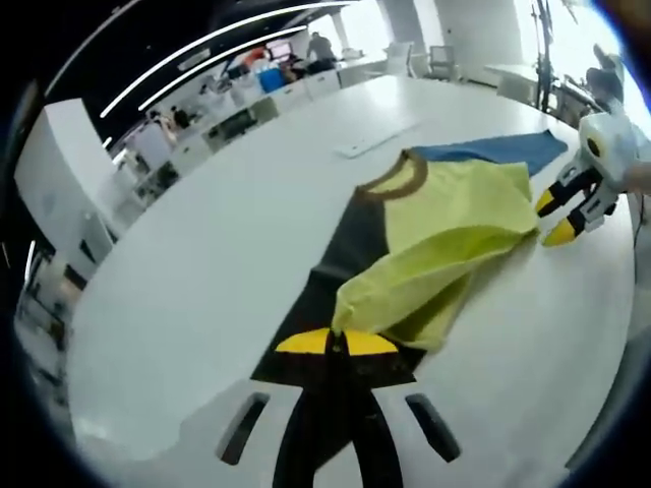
If I drew a straight line from point column 461, row 259 to point column 168, row 161, how long would it be?
Options: 325 cm | 231 cm
Answer: 231 cm
Taking point column 353, row 293 as the reference, how far behind it is point column 425, row 228 in depth?
Options: 11 cm | 5 cm | 23 cm
Answer: 11 cm
Is point column 461, row 259 set back farther from the camera than point column 297, row 207?
Options: No | Yes
Answer: No
Point column 448, row 294 — depth?
Options: 10 cm | 6 cm | 17 cm
Answer: 17 cm
Is point column 222, row 133 or is point column 168, row 161 the farther one from the camera?
Options: point column 222, row 133 | point column 168, row 161
Answer: point column 222, row 133
Judging from the image, how far is point column 297, row 207 from point column 353, row 293?
Options: 23 cm | 42 cm | 78 cm | 143 cm
Answer: 23 cm
